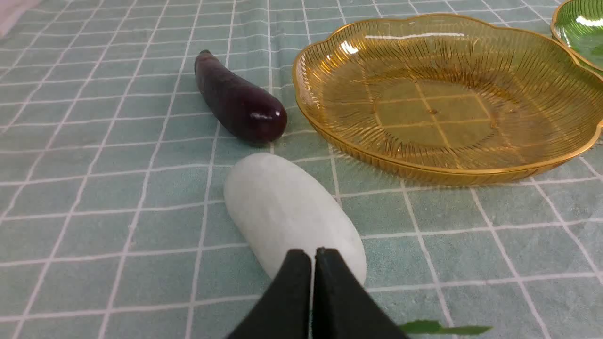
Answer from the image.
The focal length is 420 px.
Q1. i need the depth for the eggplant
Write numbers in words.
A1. Thirteen inches.

